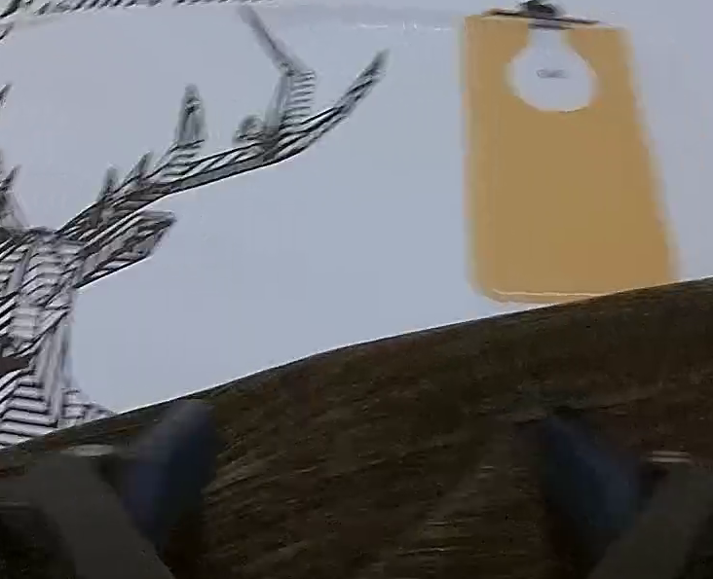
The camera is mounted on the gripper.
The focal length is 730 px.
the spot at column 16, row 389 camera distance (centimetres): 17.4
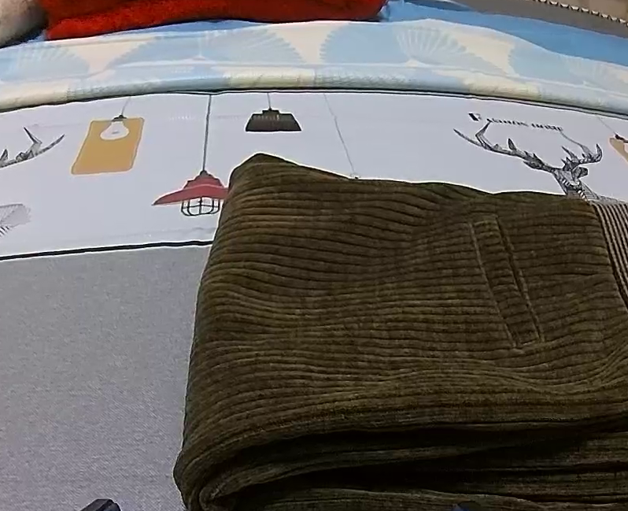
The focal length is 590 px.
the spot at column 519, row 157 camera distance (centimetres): 58.9
